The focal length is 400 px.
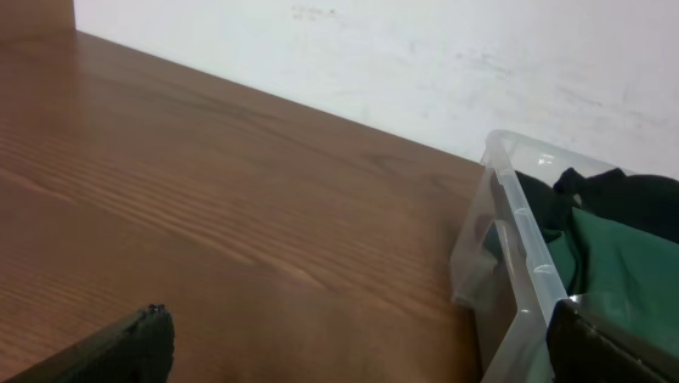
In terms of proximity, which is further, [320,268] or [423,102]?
[423,102]

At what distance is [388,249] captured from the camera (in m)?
0.386

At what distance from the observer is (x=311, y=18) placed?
55.4cm

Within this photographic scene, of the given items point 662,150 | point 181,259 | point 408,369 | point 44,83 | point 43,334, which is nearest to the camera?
point 43,334

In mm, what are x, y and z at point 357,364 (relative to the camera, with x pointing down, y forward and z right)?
(121, 278, 13)

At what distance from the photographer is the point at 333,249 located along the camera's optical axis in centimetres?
36.7

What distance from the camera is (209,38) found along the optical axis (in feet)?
1.973

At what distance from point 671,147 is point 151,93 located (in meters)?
0.719

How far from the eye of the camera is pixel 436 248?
16.04 inches

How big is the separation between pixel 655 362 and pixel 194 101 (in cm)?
55.8

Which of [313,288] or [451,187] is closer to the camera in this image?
[313,288]

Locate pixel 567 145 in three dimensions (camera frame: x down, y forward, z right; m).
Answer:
(-0.068, 0.562, 0.334)

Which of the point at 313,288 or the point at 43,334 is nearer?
the point at 43,334

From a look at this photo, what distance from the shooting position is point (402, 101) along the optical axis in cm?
58.4

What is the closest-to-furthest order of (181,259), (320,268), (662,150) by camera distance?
(181,259)
(320,268)
(662,150)

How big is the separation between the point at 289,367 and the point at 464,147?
0.444 metres

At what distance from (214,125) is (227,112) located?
0.156 ft

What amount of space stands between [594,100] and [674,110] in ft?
0.336

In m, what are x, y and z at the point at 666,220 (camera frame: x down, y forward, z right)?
(0.022, 0.280, 0.240)

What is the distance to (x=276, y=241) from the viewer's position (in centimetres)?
35.7

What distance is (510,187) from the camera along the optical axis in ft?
0.844

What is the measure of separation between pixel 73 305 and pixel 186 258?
79 millimetres

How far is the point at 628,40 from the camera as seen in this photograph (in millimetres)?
478
